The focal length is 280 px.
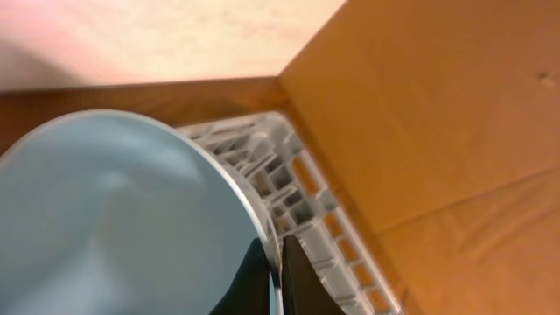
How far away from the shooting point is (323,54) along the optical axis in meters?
0.58

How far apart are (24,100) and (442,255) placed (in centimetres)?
67.2

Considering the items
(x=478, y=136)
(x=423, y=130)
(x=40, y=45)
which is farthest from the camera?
(x=423, y=130)

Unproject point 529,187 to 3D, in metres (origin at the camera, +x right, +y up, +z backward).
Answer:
(0.371, -0.046, -0.413)

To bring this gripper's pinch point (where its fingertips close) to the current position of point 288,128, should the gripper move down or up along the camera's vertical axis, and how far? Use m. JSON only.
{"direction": "up", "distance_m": 0.076}

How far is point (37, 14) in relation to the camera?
0.26 metres

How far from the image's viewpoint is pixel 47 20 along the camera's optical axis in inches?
10.52

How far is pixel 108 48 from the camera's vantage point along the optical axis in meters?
0.33

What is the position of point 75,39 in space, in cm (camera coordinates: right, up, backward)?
(-21.6, 12.4, -30.0)

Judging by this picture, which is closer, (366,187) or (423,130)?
(423,130)

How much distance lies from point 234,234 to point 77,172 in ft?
0.23

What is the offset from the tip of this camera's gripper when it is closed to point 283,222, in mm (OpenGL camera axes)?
(9, -68, -346)

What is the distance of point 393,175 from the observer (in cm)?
54.3

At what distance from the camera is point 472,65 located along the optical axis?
42.1 centimetres

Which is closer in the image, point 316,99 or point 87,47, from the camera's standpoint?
point 87,47

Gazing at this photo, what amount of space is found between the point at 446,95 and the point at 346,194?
0.882ft

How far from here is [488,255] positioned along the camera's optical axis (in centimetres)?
46.9

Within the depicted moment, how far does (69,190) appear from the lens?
0.12 m

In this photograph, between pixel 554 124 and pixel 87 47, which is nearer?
pixel 87 47

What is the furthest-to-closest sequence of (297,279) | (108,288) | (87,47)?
1. (87,47)
2. (108,288)
3. (297,279)

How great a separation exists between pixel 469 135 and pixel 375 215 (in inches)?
9.18

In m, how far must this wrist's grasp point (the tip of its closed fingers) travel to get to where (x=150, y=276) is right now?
0.07

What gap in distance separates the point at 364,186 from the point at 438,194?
139 millimetres

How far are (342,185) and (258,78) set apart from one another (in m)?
0.29

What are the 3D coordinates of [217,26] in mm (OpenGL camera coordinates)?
(-85, 184, -402)

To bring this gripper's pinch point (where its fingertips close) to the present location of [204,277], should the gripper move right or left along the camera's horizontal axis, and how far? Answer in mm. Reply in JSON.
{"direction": "left", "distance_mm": 33}

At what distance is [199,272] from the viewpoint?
0.422ft
